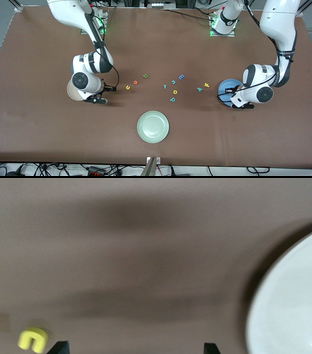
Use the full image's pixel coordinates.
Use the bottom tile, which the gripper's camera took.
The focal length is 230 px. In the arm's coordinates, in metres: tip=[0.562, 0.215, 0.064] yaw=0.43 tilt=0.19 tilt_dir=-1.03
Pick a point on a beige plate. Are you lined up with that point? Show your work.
Beige plate: at (302, 323)
Spot straight below the gripper: (140, 303)
Offset right in the image: about 0.168 m
Offset up in the image: about -0.027 m
Image right, in the arm's axes = (cos(yaw), sin(yaw)) = (cos(0.43), sin(0.43)) = (0.909, 0.417)
Image up, in the arm's axes = (-sin(yaw), cos(yaw)) = (-0.417, 0.909)
Move = offset right * image right + offset up * image up = 0.168 * (0.909, 0.417) + (-0.027) * (-0.417, 0.909) = (0.164, 0.046) m
Target = tip + move = (0.562, 0.215) + (0.164, 0.046) = (0.726, 0.261) m
Length of the move = sqrt(0.164^2 + 0.046^2) = 0.170 m
Lined up (within 0.02 m)? 0.170 >= 0.02, so no
